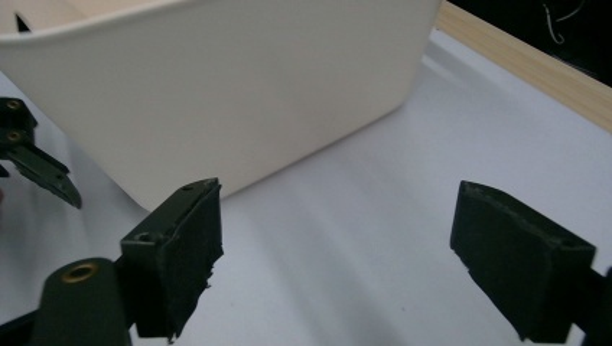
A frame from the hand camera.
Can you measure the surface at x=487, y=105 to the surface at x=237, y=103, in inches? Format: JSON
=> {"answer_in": 9.4}
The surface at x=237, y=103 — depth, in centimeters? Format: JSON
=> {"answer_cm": 17.0}
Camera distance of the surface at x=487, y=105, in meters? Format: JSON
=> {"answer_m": 0.290}
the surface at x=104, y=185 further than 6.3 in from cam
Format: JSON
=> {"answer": true}
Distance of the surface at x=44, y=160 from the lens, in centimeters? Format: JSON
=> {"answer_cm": 17.3}
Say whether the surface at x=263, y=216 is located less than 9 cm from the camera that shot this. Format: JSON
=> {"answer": false}
